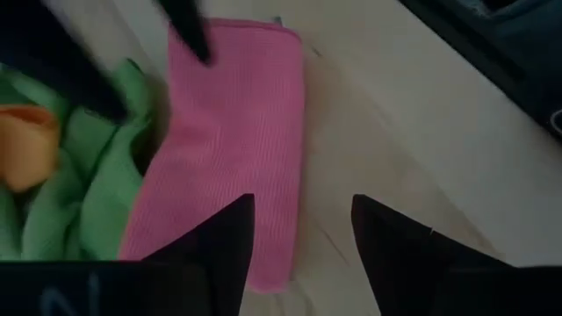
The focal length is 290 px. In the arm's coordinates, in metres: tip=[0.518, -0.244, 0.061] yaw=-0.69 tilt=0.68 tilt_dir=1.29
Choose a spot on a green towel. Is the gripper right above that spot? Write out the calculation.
Green towel: pixel (76, 210)
Spot straight below the gripper: (331, 218)
Offset right in the picture ≈ -0.150 m
Offset up in the picture ≈ 0.006 m
Picture right, in the arm's axes = (cos(yaw), sin(yaw)) = (cos(-0.69), sin(-0.69)) = (0.771, -0.637)
Picture up, in the arm's axes = (-sin(yaw), cos(yaw)) = (0.637, 0.771)
Move = offset right × picture right + offset up × picture up = -0.150 × (0.771, -0.637) + 0.006 × (0.637, 0.771) = (-0.112, 0.100) m
New position = tip + move = (0.518, -0.244) + (-0.112, 0.100) = (0.406, -0.144) m
Distance to move = √((-0.112)² + 0.100²) = 0.150 m
Lined up (within 0.02 m)? 0.150 ≥ 0.02, so no
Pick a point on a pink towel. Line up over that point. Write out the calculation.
Pink towel: pixel (229, 154)
Spot straight below the gripper: (331, 218)
Offset right in the picture ≈ -0.047 m
Offset up in the picture ≈ 0.032 m
Picture right, in the arm's axes = (cos(yaw), sin(yaw)) = (cos(-0.69), sin(-0.69)) = (0.771, -0.637)
Picture up, in the arm's axes = (-sin(yaw), cos(yaw)) = (0.637, 0.771)
Move = offset right × picture right + offset up × picture up = -0.047 × (0.771, -0.637) + 0.032 × (0.637, 0.771) = (-0.016, 0.055) m
New position = tip + move = (0.518, -0.244) + (-0.016, 0.055) = (0.502, -0.189) m
Distance to move = √((-0.016)² + 0.055²) = 0.057 m
Lined up already (within 0.02 m)? 0.057 ≥ 0.02, so no
